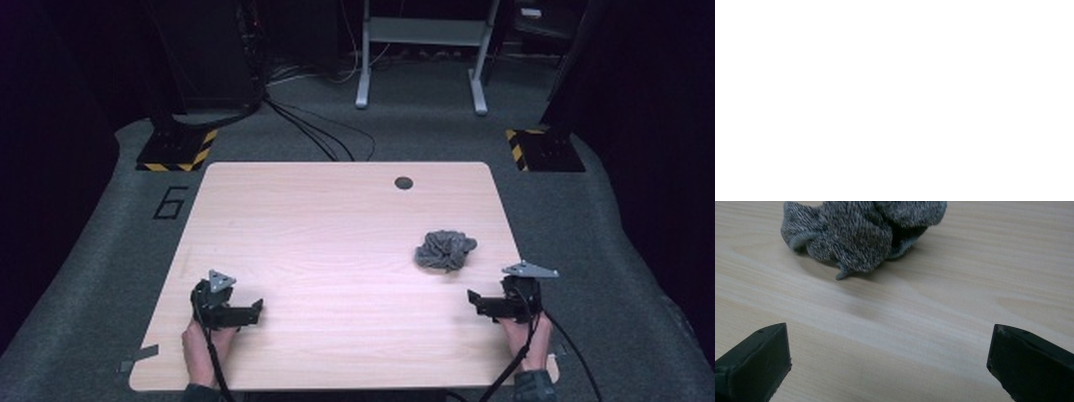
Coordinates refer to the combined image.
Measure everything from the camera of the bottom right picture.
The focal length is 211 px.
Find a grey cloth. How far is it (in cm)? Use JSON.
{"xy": [862, 230], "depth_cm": 12.8}
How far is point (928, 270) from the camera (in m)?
0.173
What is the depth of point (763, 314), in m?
0.165
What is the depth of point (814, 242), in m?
0.165
